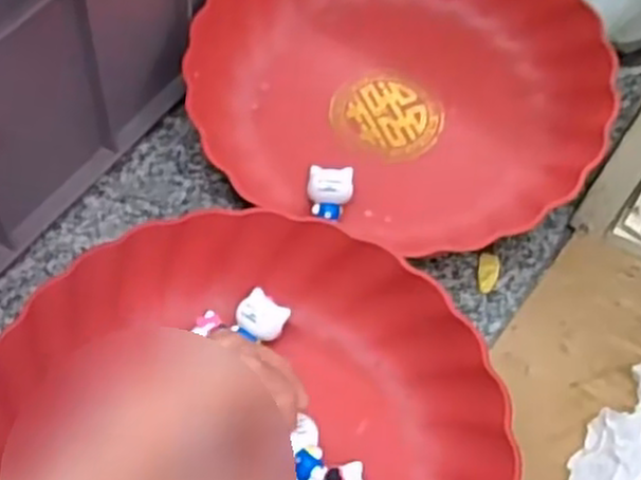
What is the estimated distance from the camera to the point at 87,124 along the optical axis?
18.61 inches

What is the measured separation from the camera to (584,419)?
0.422 meters

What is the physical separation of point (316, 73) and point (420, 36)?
0.247 ft

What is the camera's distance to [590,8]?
522 mm

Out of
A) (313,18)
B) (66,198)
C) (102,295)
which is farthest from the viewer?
(313,18)

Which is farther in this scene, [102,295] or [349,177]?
[349,177]

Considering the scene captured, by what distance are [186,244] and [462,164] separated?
18.2 cm

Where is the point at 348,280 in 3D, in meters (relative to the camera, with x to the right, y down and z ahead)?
(0.013, 0.022, 0.430)

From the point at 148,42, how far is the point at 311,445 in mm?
280

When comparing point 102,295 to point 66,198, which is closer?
point 102,295

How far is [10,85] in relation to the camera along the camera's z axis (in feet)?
1.282

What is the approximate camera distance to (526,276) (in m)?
0.481

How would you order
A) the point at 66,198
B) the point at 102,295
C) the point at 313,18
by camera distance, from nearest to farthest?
1. the point at 102,295
2. the point at 66,198
3. the point at 313,18

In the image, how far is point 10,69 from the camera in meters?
0.384

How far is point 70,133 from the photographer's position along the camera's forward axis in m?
0.462

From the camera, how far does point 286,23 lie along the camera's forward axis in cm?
55.6

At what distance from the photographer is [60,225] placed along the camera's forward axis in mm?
476

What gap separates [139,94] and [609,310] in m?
0.305

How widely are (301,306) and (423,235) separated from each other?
9.1 centimetres

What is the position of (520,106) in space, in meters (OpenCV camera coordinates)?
(0.122, -0.082, 0.526)

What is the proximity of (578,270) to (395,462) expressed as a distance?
0.168m

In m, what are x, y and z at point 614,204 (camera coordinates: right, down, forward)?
(0.160, -0.018, 0.471)

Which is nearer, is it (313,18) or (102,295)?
(102,295)
